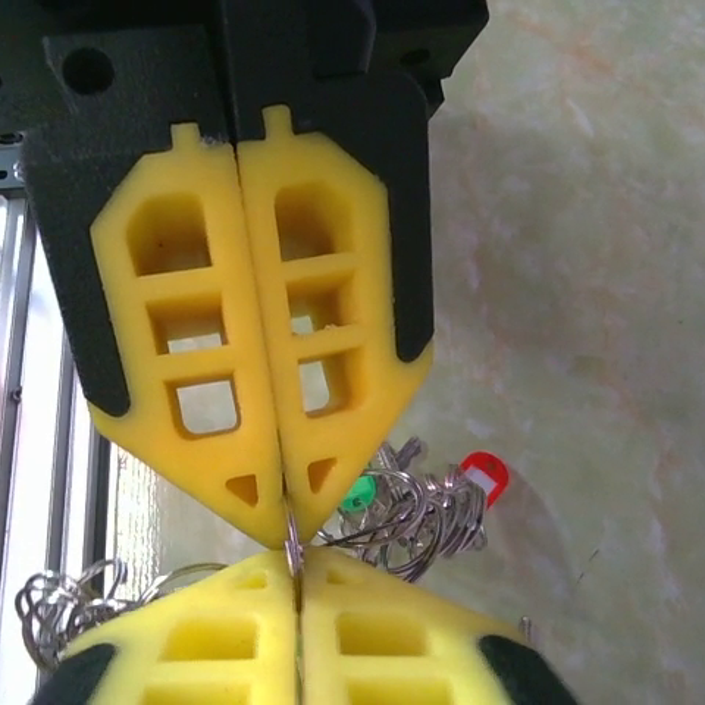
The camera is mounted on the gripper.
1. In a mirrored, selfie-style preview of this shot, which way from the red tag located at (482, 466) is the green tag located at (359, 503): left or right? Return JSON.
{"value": "right"}
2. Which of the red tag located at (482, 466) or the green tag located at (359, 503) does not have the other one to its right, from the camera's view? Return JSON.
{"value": "the red tag"}
